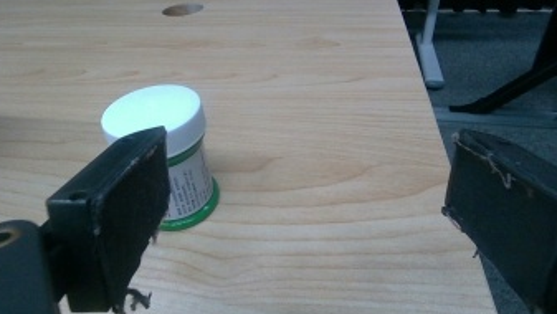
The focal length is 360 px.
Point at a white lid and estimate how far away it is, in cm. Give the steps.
Location: (159, 104)
Endpoints: (109, 106), (204, 128)
Size in pixels = sqrt((204 - 109)**2 + (128 - 106)**2) = 98 px
True size ~ 4.2 cm
Distance from the camera = focal length * true size / size in pixels = 360 * 4.2 / 98 = 15.4 cm
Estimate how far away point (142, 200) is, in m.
0.079
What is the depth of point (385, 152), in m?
0.199
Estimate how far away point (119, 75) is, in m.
0.299
